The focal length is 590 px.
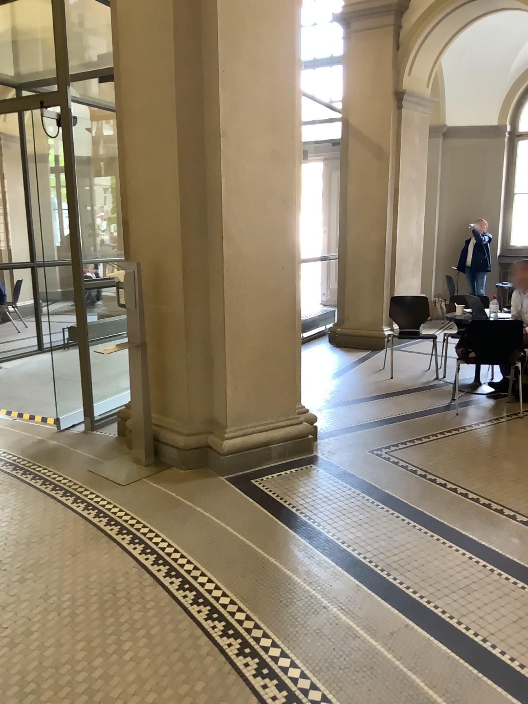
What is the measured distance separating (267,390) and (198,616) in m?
1.77

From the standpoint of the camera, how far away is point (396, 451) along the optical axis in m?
4.12

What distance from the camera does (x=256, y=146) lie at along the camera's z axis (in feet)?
11.7

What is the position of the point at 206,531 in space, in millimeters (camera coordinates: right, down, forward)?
(-305, 936, 3031)

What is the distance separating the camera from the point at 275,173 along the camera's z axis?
364 cm

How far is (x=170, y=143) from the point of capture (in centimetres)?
363

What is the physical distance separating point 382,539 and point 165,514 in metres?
1.17

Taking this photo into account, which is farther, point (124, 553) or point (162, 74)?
point (162, 74)

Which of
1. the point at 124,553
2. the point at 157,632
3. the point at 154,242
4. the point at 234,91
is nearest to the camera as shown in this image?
the point at 157,632

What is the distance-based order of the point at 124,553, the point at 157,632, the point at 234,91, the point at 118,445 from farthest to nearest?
the point at 118,445, the point at 234,91, the point at 124,553, the point at 157,632

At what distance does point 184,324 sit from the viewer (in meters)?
3.81

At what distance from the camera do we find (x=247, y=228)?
363 cm

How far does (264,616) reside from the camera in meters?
2.36

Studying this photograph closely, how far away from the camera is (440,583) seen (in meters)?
2.57

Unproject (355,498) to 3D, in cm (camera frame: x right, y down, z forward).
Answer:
(52, 86, 340)

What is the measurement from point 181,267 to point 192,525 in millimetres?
1616

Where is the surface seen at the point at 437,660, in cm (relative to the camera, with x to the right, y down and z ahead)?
(62, 112, 212)

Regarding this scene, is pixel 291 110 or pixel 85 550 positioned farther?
pixel 291 110

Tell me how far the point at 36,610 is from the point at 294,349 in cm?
222

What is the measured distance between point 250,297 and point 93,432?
1794mm

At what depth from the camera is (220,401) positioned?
378 centimetres

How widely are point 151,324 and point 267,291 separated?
83 cm

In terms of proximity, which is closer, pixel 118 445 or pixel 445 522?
pixel 445 522
